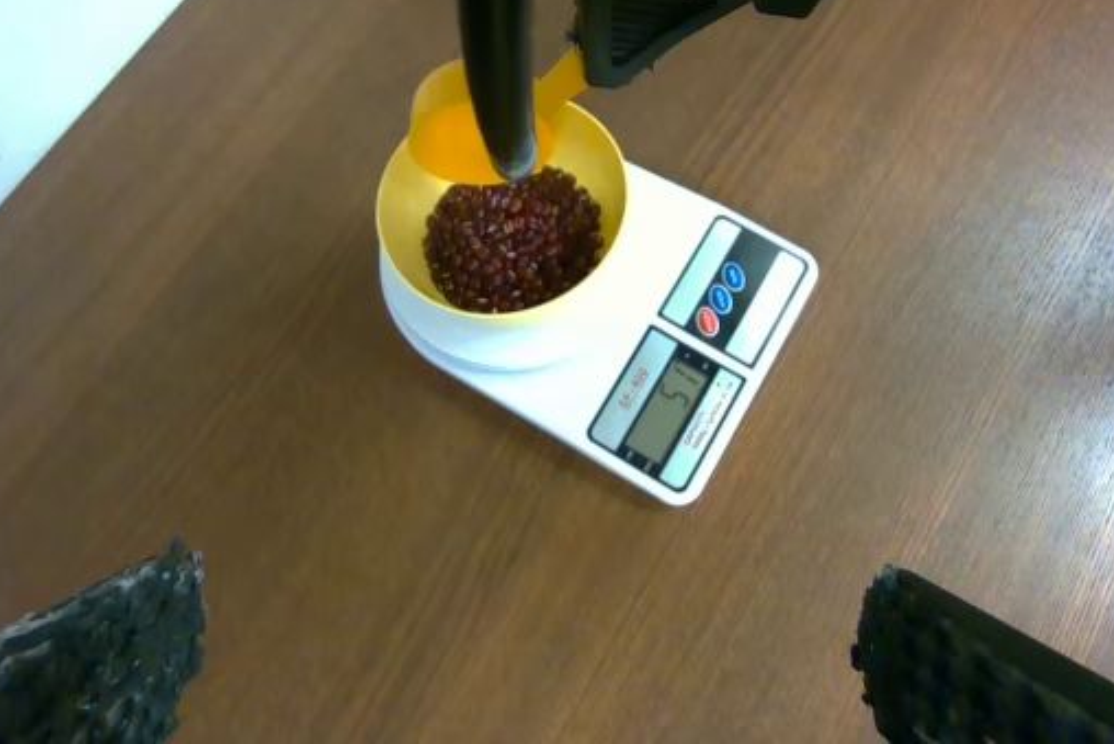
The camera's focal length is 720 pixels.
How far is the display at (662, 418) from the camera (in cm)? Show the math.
Actual size ≈ 5.1 cm
Edge pixels: (643, 453), (692, 367)
Size in the image = sqrt((692 - 643)^2 + (453 - 367)^2) = 99 px
Depth = focal length * actual size / size in the image = 720 * 5.1 / 99 = 37.1 cm
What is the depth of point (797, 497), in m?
0.354
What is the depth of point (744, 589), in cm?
34.3
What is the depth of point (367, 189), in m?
0.443
